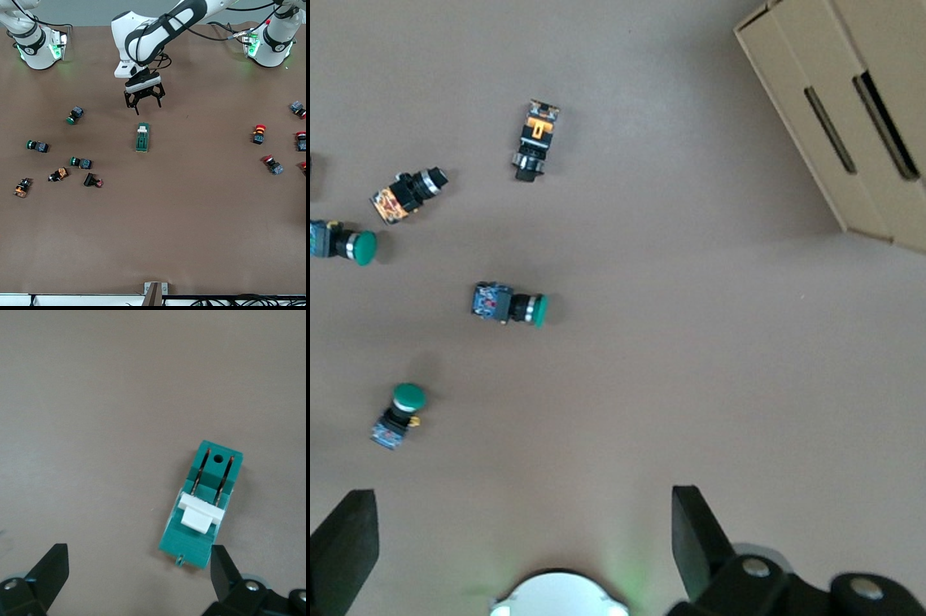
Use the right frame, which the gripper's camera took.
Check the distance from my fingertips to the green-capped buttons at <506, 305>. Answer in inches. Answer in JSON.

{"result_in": 15.2}

